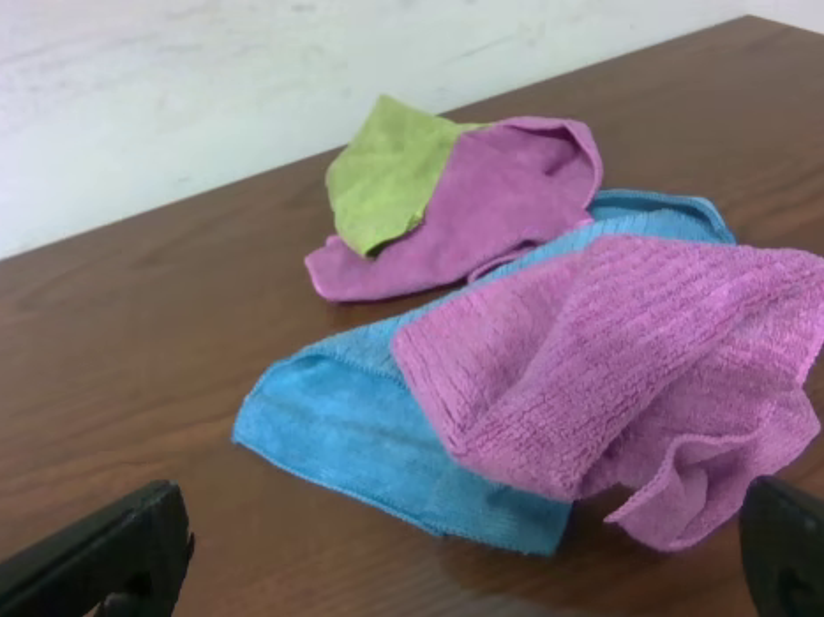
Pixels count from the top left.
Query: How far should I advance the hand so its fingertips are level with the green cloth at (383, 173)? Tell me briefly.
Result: Looks like 37.2 cm.
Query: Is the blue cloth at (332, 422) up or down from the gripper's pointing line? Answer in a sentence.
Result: You'd move down.
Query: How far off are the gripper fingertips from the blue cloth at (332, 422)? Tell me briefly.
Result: roughly 22.3 cm
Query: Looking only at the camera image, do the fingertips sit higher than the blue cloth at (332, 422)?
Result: No.
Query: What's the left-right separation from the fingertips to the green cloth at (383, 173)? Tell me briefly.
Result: Roughly 5.7 cm to the left.
